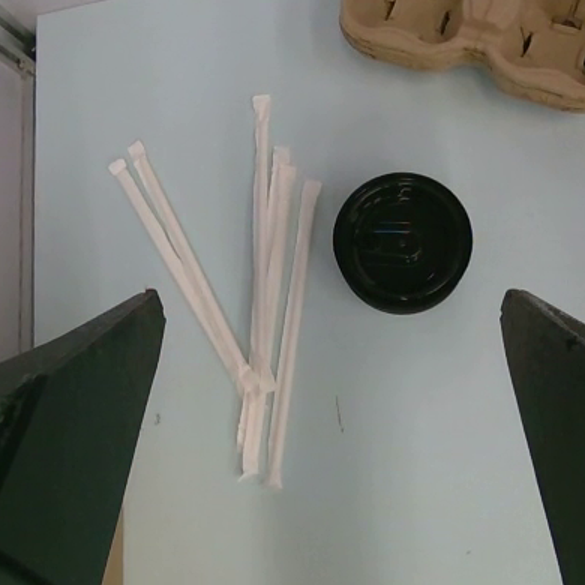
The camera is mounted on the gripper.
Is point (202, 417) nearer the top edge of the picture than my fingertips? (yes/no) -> No.
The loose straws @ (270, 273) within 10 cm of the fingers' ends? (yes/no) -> no
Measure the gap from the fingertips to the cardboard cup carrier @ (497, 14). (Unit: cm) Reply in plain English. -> The separation between the fingertips and the cardboard cup carrier @ (497, 14) measures 32.2 cm.
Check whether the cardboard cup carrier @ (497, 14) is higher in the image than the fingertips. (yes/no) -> Yes.
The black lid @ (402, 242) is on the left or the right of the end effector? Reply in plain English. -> The side of the gripper that the black lid @ (402, 242) is on is the right.
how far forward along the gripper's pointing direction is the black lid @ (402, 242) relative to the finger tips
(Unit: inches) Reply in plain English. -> The axial distance from the jaws to the black lid @ (402, 242) is 6.7 in.
